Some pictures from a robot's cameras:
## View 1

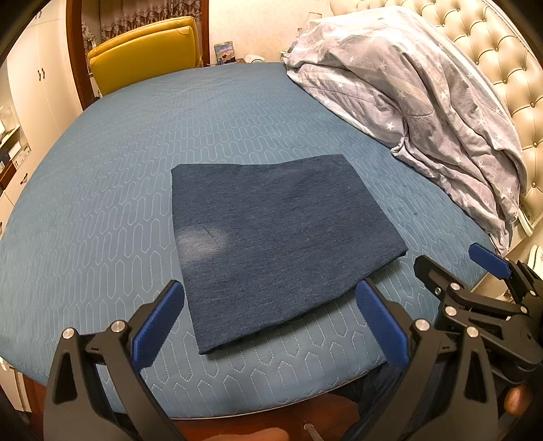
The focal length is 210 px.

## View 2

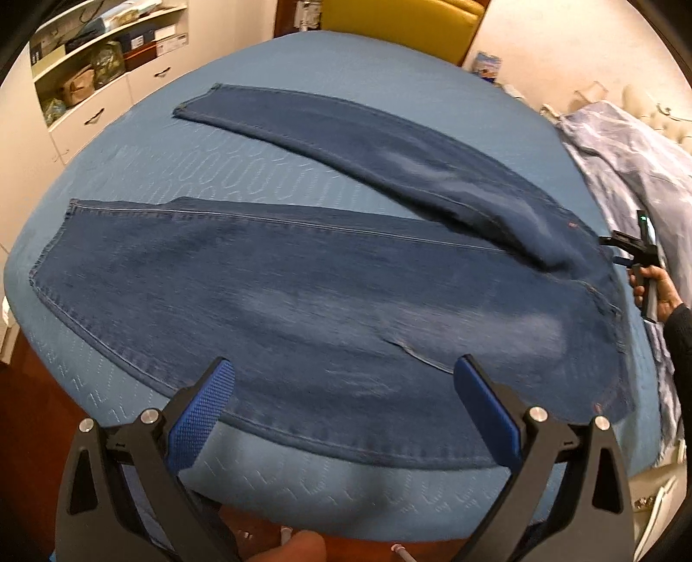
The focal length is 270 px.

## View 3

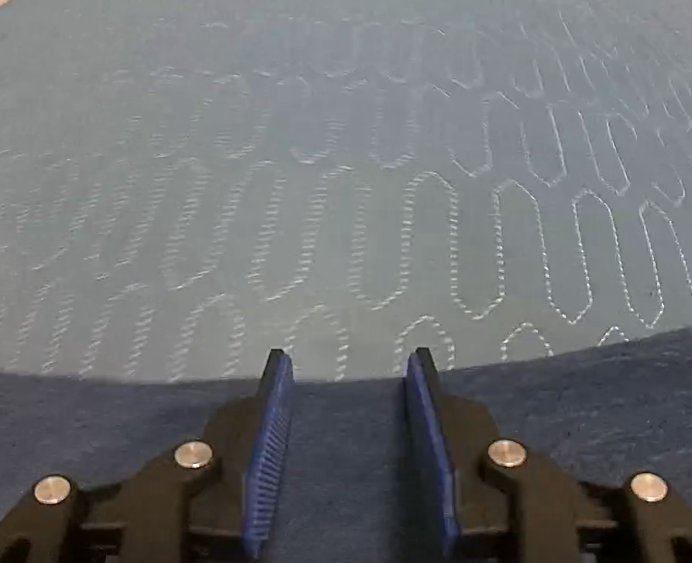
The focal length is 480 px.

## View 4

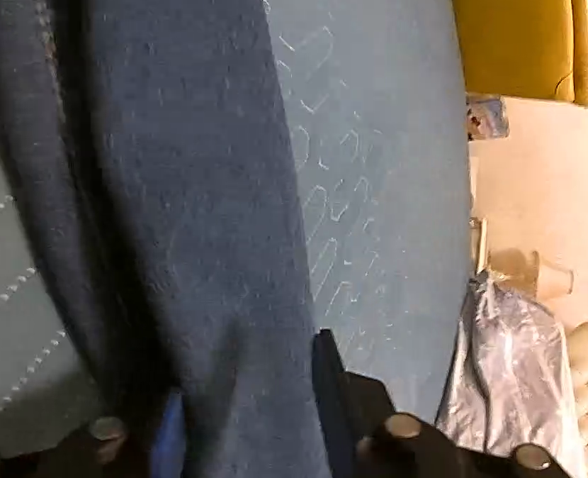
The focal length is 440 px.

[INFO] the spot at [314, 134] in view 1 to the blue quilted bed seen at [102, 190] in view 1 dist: 55.6cm
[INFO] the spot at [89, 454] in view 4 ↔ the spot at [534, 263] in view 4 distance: 223.8cm
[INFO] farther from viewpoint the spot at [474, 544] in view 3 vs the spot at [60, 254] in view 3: The spot at [60, 254] in view 3
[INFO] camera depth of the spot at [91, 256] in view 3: 19.5cm
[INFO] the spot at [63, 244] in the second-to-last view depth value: 19.7cm
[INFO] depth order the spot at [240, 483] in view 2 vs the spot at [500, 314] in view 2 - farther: The spot at [500, 314] in view 2
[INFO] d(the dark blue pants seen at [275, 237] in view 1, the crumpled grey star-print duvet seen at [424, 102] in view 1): 50.9cm
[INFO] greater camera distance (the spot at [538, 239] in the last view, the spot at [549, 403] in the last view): The spot at [538, 239] in the last view
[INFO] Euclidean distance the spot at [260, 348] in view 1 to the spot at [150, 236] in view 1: 23.8cm
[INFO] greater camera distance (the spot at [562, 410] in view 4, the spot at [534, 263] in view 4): The spot at [534, 263] in view 4
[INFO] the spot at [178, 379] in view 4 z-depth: 10.6cm
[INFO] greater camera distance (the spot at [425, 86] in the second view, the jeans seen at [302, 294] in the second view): The spot at [425, 86] in the second view
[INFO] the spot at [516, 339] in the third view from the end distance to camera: 23.8cm
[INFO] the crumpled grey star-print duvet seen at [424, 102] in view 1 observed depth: 34.8cm
